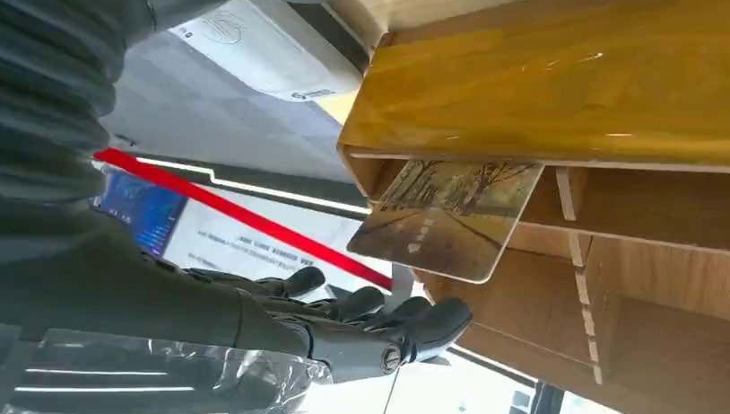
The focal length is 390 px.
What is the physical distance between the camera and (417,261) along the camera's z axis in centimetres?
11.9

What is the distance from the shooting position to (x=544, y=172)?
0.15 m

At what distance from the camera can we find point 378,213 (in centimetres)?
14.6

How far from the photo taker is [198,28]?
198 millimetres

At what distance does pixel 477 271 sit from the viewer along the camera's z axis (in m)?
0.11

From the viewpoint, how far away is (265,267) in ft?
12.47

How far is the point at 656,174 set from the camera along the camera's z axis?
0.13m
